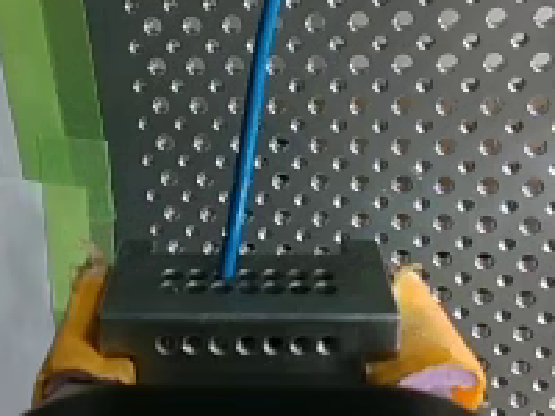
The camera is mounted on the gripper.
The distance of the surface at <120, 140> from the surface at <378, 40> is about 14 cm.
The surface at <400, 148> has a depth from the camera of 41 cm.
The distance from the camera to the surface at <548, 253> is 41 cm.
The surface at <378, 40> is at a depth of 39 cm.
The surface at <126, 178> is at a depth of 44 cm.
The surface at <37, 328> lies at roughly 49 cm from the camera.
